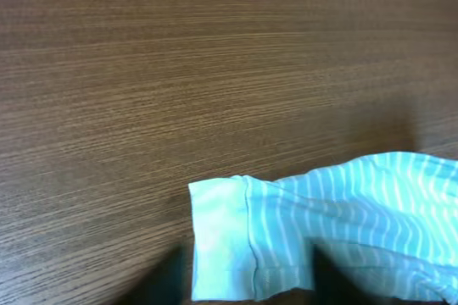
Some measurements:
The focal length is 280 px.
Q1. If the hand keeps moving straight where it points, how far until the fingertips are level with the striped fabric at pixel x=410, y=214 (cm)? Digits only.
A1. 9.2

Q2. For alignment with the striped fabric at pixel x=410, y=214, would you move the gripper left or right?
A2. right

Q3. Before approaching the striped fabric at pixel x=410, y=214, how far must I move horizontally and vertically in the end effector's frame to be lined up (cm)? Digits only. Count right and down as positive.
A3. [12.1, 5.9]

